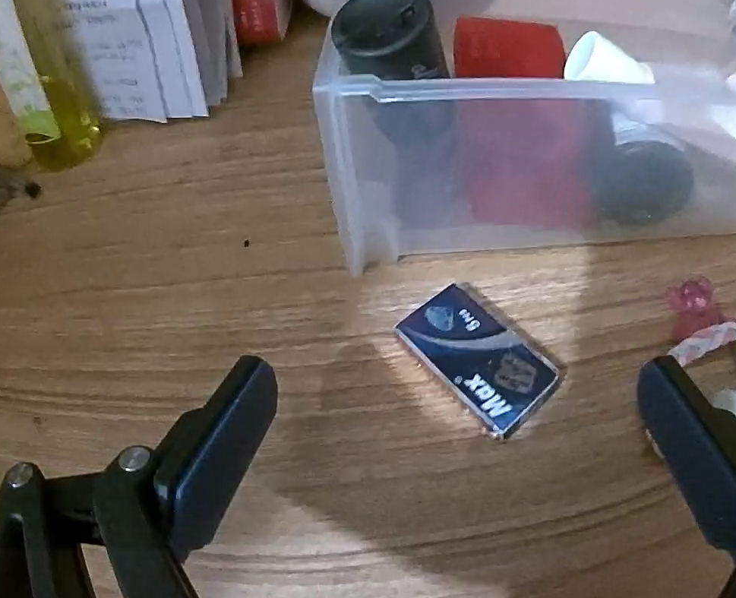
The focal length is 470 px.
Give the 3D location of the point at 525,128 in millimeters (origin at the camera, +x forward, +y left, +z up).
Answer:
(112, -41, 45)

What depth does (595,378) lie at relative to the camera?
0.450 ft

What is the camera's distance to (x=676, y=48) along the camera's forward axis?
0.22 m

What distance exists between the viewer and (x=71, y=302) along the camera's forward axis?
0.566ft

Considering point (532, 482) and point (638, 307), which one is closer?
point (532, 482)

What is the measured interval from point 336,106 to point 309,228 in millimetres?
81

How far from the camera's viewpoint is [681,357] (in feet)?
0.42

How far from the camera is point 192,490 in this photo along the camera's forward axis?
74 millimetres

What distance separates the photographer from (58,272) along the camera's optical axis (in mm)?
182

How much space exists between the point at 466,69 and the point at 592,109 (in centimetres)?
10.5

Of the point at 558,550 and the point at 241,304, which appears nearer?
the point at 558,550

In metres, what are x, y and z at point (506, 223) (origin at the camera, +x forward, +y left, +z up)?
(0.150, -0.046, 0.025)

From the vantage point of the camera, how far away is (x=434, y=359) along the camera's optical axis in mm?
140

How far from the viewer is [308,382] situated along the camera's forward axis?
148mm

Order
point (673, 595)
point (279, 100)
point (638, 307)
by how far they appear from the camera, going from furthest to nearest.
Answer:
point (279, 100)
point (638, 307)
point (673, 595)

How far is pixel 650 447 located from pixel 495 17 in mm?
232

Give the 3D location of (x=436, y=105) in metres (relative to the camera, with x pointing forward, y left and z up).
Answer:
(0.105, -0.016, 0.047)

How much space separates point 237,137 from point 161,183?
0.04m

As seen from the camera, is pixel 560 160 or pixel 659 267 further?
pixel 659 267

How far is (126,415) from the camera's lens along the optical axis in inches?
5.73

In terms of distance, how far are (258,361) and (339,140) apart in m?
0.06

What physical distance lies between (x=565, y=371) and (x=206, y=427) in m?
0.11

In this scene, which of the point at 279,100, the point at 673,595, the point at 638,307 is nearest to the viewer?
the point at 673,595
